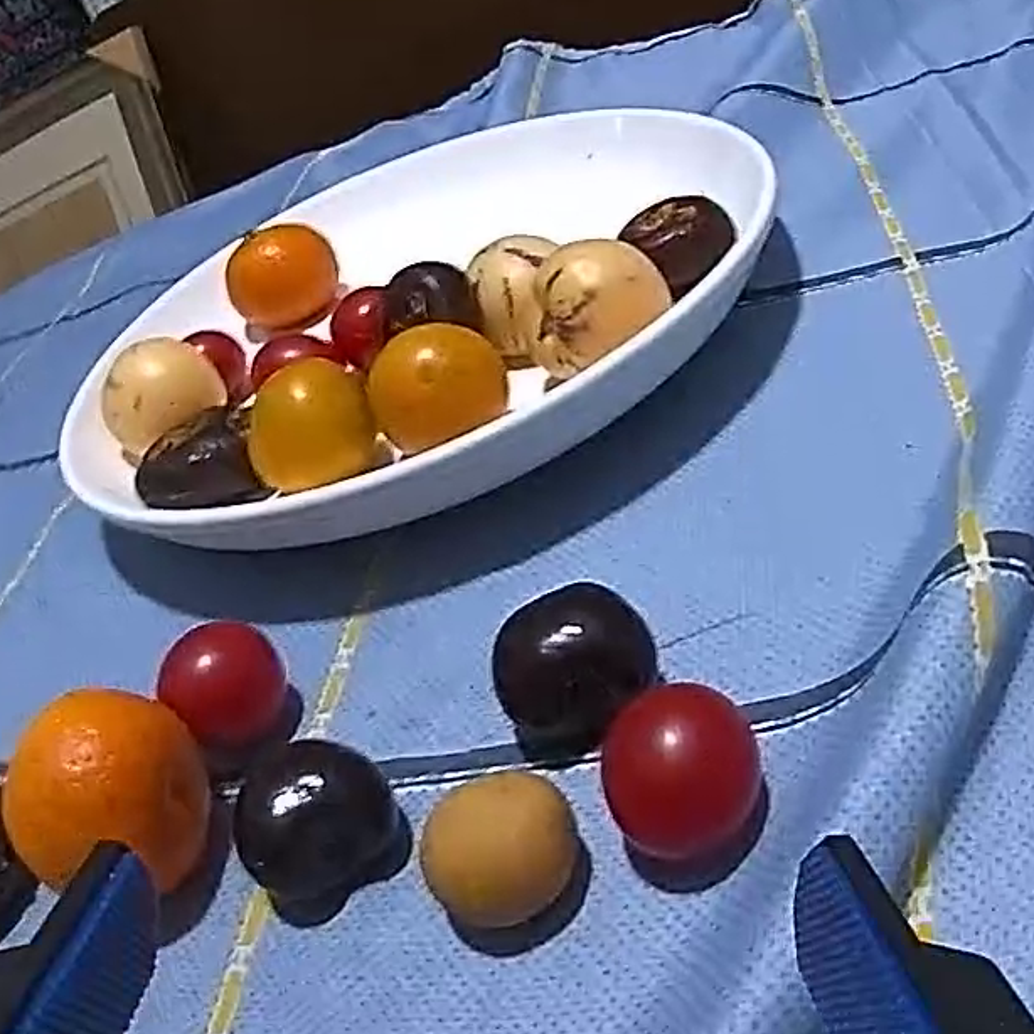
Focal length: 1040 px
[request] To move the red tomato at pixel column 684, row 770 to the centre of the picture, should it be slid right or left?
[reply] Left.
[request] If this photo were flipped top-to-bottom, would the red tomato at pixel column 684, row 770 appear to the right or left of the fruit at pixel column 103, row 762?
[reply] Right.
